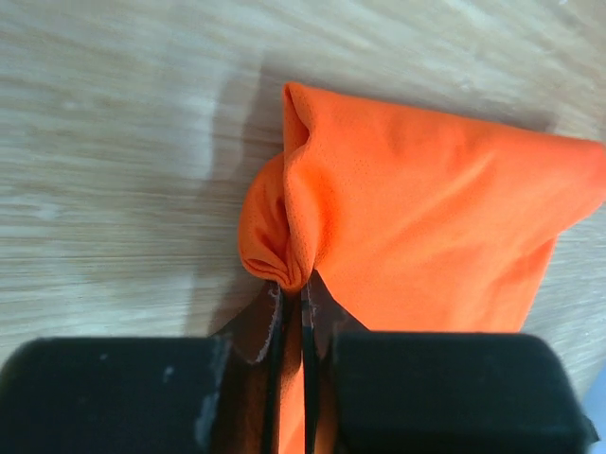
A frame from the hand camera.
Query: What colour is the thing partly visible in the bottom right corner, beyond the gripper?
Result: It is blue.
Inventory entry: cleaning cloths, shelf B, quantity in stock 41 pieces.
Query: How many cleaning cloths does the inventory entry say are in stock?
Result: The entry says 41 pieces are in stock.
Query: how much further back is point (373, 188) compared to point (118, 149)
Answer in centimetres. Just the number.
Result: 3.2
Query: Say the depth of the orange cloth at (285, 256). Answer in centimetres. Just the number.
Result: 13.2
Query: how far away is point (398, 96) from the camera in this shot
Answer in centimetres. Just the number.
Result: 16.3
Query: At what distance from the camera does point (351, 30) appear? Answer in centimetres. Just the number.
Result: 13.9
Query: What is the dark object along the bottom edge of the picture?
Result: It is a black two-fingered gripper.
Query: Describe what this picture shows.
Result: A black gripper is pinching a bright orange cloth above a light wood-grain surface, with a bit of something blue at the right edge.
